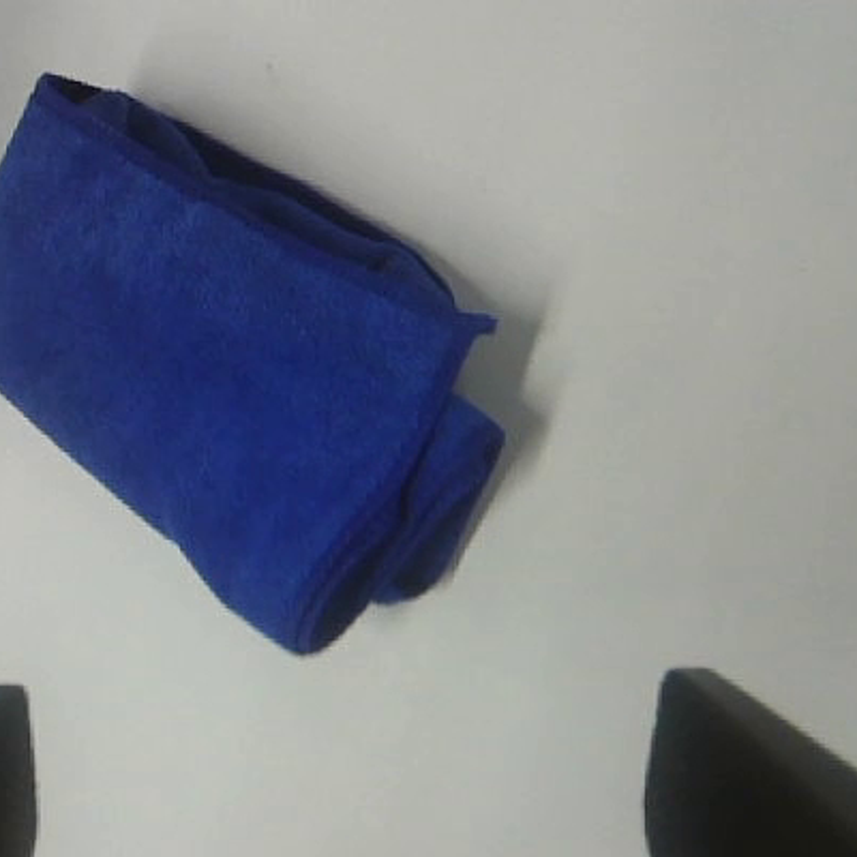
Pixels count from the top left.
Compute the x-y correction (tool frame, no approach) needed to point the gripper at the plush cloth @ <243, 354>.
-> Left: 0.019 metres, up: 0.005 metres
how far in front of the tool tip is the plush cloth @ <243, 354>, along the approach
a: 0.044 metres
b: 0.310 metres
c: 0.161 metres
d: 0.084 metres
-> c
